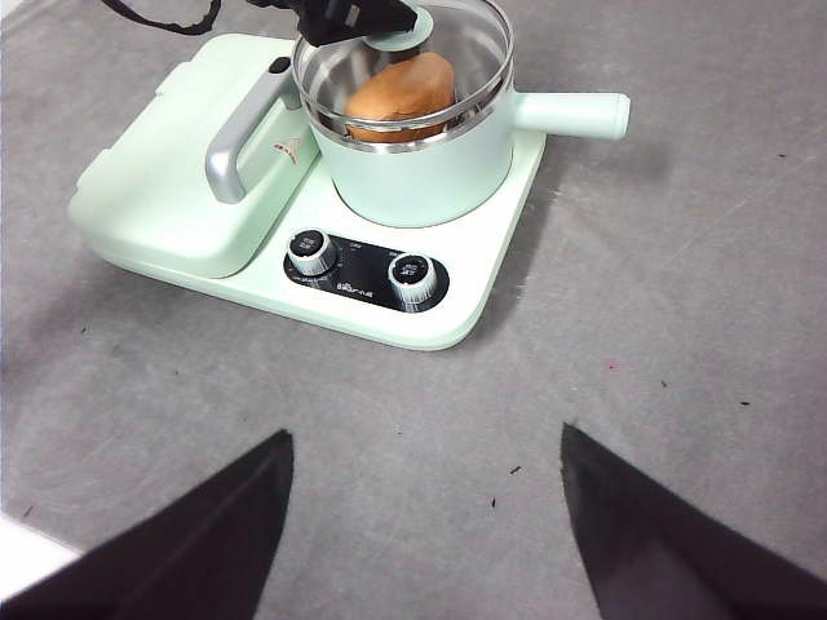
<question>Which way should you move, and how far in each direction, so you point directly at the brown potato at <408, 89> in inches? No need to be exact. Count right and down as positive.</question>
<answer>(+0, -3)</answer>
<question>Depth of the brown potato at <408, 89> from the viewer in inches? No need to be exact.</question>
<answer>17</answer>
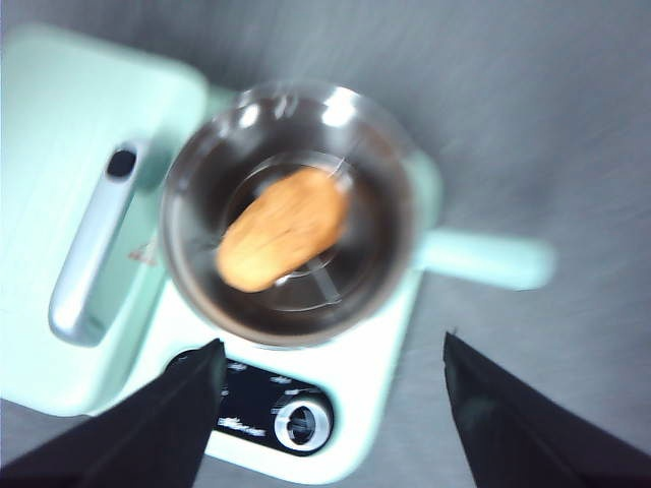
<question>Depth of the brown potato at <292, 223> from the viewer in inches? No need to be exact.</question>
<answer>10</answer>
